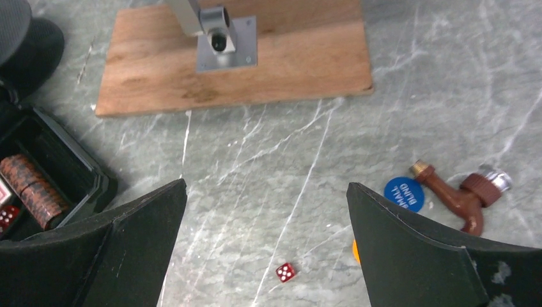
Measured sideways from the fingers, the position of the dice at x=285, y=272 is 1.7 cm right.
In this image, the brown chip roll at x=46, y=204 sits on the gripper's left.
The range from the camera to the dice at x=285, y=272 is 33.3 cm.
